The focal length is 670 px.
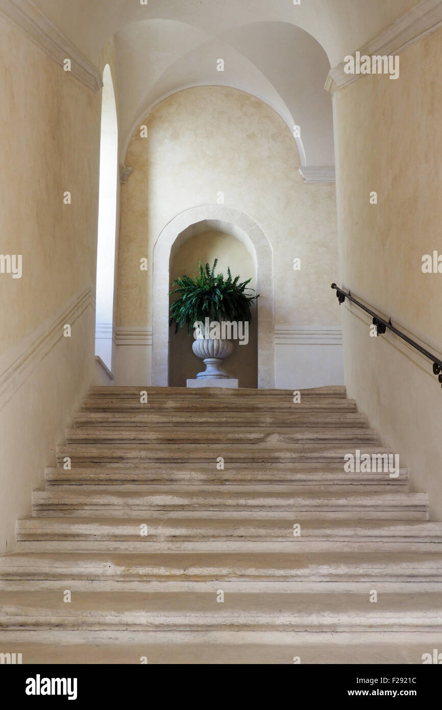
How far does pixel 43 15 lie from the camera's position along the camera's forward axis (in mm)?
4902

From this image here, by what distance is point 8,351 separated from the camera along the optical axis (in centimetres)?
411

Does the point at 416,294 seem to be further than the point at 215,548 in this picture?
Yes

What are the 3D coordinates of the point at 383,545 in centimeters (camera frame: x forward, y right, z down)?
(404, 98, 115)

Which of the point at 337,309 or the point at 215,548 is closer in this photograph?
the point at 215,548

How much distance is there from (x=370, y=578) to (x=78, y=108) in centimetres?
486

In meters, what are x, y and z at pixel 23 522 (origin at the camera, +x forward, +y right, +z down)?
(4.20, -1.25, 1.05)

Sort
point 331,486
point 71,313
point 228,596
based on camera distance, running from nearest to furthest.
point 228,596 → point 331,486 → point 71,313

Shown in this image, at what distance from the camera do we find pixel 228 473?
4.80 metres

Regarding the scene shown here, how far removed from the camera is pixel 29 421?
4570mm

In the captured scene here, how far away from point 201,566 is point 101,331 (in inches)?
255

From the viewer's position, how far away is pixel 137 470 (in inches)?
194

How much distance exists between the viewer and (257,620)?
3199mm

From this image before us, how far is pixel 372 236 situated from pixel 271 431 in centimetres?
192

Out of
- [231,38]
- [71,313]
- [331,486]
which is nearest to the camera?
[331,486]

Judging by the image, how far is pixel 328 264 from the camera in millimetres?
10539

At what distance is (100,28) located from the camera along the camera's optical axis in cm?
673

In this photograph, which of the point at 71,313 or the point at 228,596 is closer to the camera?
the point at 228,596

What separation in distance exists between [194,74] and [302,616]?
30.4 feet

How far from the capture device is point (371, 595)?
349 centimetres

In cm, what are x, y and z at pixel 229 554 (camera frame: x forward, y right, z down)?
(392, 5, 117)

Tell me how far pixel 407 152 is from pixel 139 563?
349cm

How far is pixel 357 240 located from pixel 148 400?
2.48 metres
